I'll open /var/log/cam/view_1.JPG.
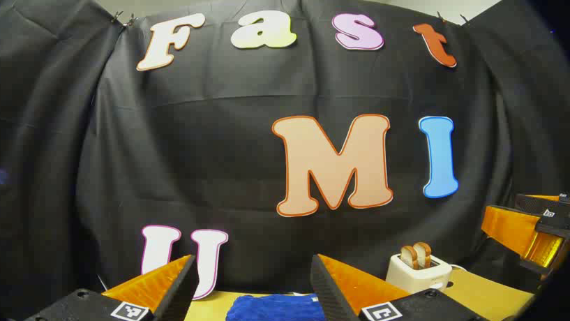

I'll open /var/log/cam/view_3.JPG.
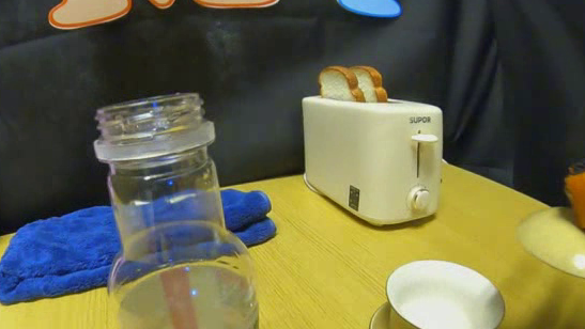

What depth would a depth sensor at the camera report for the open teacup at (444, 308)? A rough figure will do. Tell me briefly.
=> Estimated at 222 millimetres.
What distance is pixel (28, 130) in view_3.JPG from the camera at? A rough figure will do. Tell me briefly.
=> Pixel (28, 130) in view_3.JPG sits about 384 millimetres away.
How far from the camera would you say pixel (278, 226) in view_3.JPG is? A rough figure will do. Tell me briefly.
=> Depth: 407 millimetres.
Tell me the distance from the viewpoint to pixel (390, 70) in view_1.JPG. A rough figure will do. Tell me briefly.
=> 667 millimetres from the camera.
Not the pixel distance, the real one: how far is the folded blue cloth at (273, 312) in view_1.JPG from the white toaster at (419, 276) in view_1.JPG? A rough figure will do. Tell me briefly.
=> They're about 368 millimetres apart.
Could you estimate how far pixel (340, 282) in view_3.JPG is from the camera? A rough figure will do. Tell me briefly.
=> About 296 millimetres from the camera.
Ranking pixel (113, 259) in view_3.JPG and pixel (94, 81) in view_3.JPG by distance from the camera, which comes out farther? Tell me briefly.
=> Pixel (94, 81) in view_3.JPG is the farther one.
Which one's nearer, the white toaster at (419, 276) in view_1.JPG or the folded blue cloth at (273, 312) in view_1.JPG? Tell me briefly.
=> Going with the white toaster.
